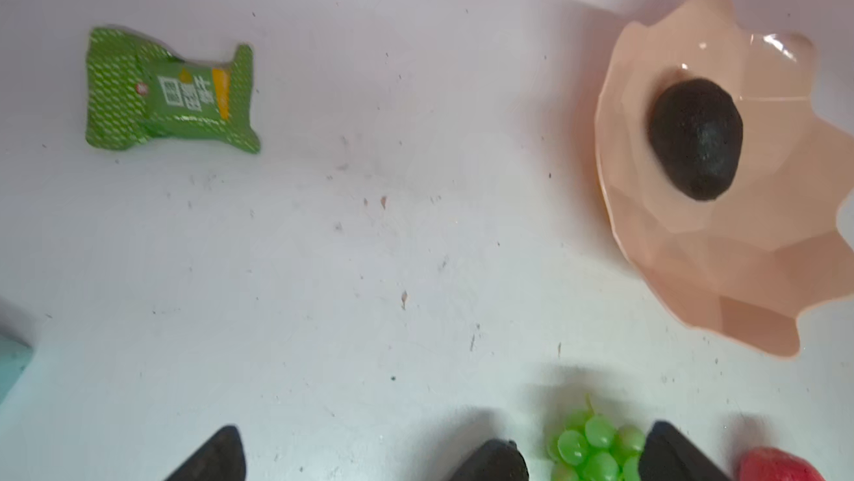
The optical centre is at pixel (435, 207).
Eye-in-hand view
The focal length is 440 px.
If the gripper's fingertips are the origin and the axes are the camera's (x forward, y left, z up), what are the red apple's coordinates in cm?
(22.1, -24.5, -13.4)
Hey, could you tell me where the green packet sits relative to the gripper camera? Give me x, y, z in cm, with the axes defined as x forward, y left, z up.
(25.4, 16.4, 5.9)
